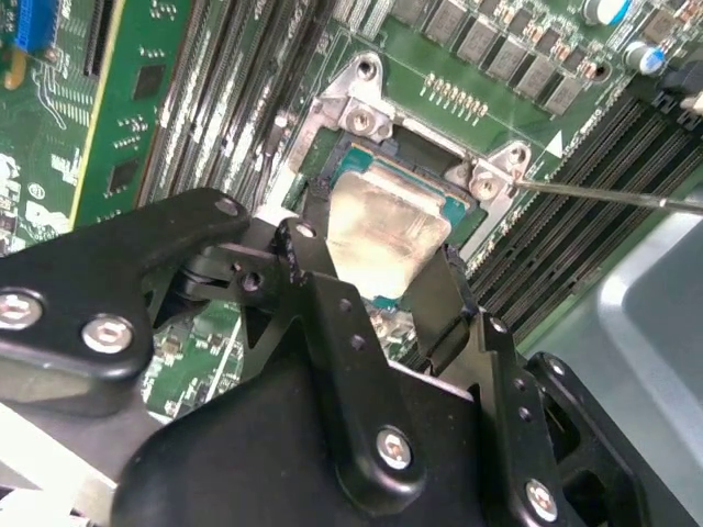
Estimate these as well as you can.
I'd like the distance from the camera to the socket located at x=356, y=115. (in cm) ~12.9 centimetres
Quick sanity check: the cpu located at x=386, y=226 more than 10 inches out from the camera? nope
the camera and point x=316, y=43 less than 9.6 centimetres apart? nope
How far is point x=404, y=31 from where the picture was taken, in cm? ~12.2 centimetres
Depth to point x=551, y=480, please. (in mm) ~73 millimetres
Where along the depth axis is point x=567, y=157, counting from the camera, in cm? ~14.2 centimetres
